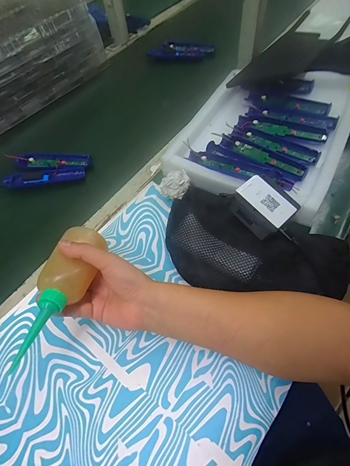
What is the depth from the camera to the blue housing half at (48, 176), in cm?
57.3
